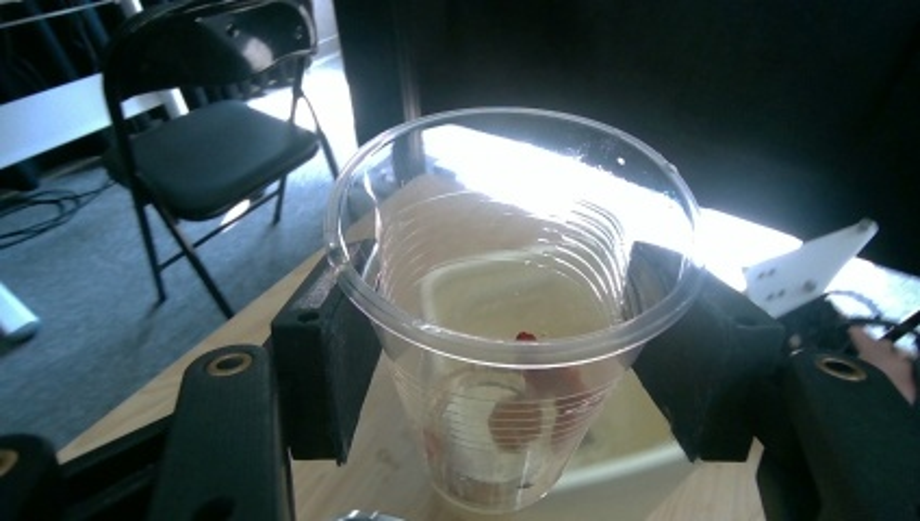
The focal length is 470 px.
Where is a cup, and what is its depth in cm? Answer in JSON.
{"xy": [515, 211], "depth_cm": 13.2}
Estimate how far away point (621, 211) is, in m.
0.107
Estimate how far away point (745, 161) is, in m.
1.184
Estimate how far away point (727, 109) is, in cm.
114.3
